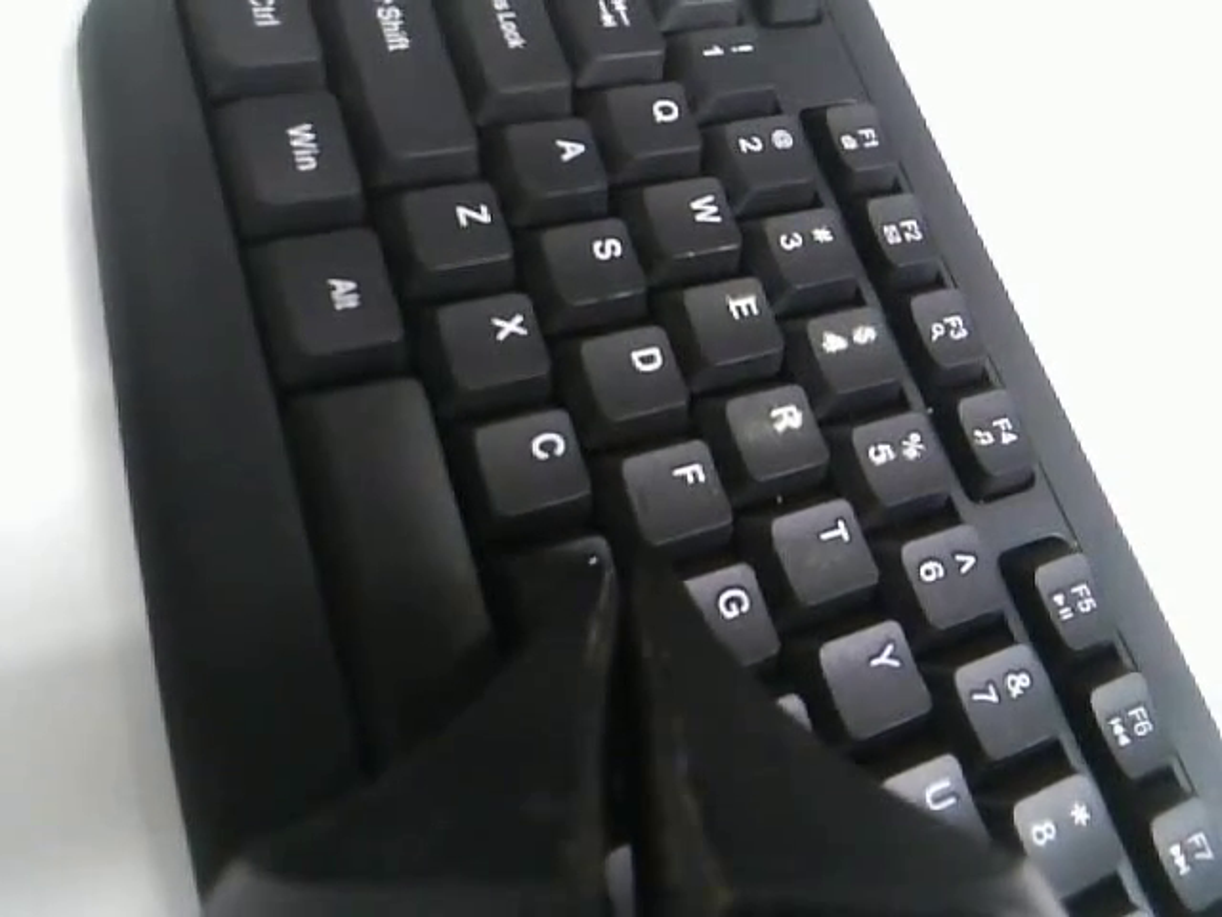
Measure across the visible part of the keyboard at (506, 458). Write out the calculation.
Physical size ≈ 15.1 cm
Endpoints: (126, 458), (1083, 458)
Size in the image = 1083 − 126 = 957 px
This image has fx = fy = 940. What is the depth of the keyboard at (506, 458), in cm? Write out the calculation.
Distance from the camera = focal length × physical size / size in the image = 940 × 15.1 / 957 = 14.8 cm
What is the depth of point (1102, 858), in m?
0.135
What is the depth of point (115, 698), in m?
0.124
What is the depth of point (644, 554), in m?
0.132
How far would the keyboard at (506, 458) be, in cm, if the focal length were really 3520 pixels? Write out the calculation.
Distance from the camera = focal length × physical size / size in the image = 3520 × 15.1 / 957 = 55.5 cm
